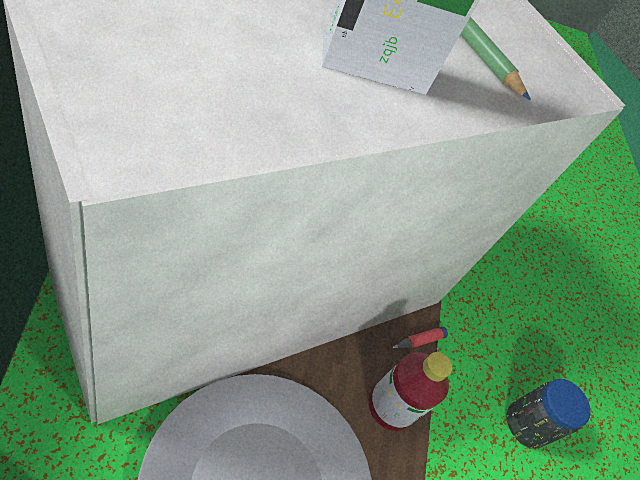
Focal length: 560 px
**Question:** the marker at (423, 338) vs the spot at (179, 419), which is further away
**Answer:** the marker at (423, 338)

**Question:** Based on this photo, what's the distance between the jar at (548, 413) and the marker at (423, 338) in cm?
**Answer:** about 18.5 centimeters

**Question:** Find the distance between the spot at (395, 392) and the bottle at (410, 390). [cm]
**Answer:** about 2.5 centimeters

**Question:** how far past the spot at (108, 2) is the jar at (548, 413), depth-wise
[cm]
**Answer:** about 29.0 centimeters

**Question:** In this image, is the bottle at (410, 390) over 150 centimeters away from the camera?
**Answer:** nope

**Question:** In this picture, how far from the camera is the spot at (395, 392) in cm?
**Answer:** about 66.8 centimeters

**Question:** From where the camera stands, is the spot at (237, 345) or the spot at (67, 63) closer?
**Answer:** the spot at (67, 63)

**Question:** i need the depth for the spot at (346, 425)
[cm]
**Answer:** about 69.4 centimeters

